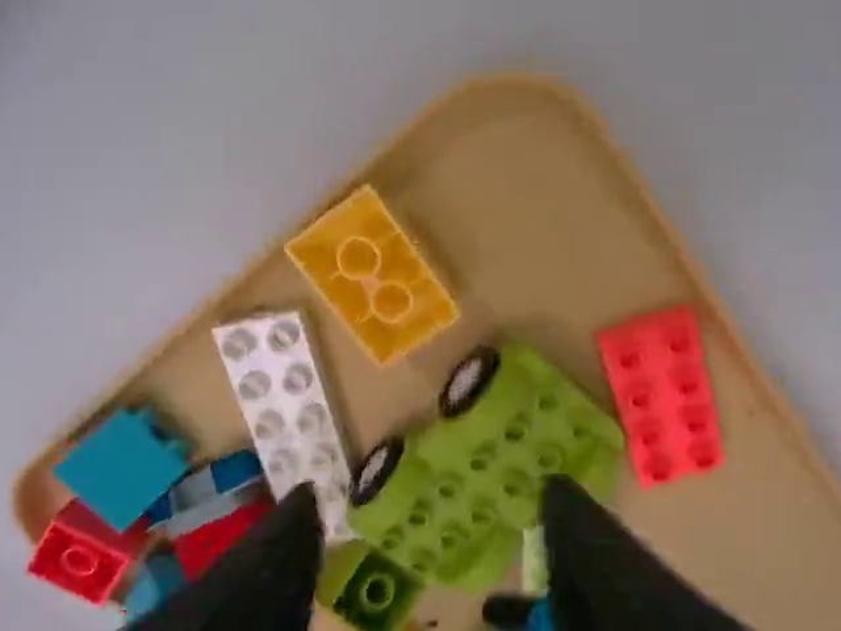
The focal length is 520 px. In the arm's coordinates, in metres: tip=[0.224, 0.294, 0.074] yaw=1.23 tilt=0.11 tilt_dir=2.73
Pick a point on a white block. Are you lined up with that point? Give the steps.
White block: at (284, 409)
Going straight down, the gripper lands at: (431, 347)
Gap right in the image: about -0.055 m
Gap up in the image: about -0.031 m
Image right, in the arm's axes = (cos(yaw), sin(yaw)) = (cos(1.23), sin(1.23)) = (0.334, 0.942)
Image up, in the arm's axes = (-sin(yaw), cos(yaw)) = (-0.942, 0.334)
Move = gap right * image right + gap up * image up = -0.055 * (0.334, 0.942) + (-0.031) * (-0.942, 0.334) = (0.011, -0.062) m
Goal = tip + move = (0.224, 0.294) + (0.011, -0.062) = (0.235, 0.232) m
Distance to move = sqrt(0.011^2 + (-0.062)^2) = 0.063 m
Lined up (within 0.02 m)? 0.063 >= 0.02, so no
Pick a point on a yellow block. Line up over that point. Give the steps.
Yellow block: at (373, 276)
Going straight down, the gripper lands at: (431, 347)
Gap right in the image: about -0.018 m
Gap up in the image: about 0.023 m
Image right, in the arm's axes = (cos(yaw), sin(yaw)) = (cos(1.23), sin(1.23)) = (0.334, 0.942)
Image up, in the arm's axes = (-sin(yaw), cos(yaw)) = (-0.942, 0.334)
Move = gap right * image right + gap up * image up = -0.018 * (0.334, 0.942) + 0.023 * (-0.942, 0.334) = (-0.028, -0.009) m
Goal = tip + move = (0.224, 0.294) + (-0.028, -0.009) = (0.196, 0.285) m
Distance to move = sqrt((-0.028)^2 + (-0.009)^2) = 0.029 m
Lined up already (within 0.02 m)? 0.029 >= 0.02, so no
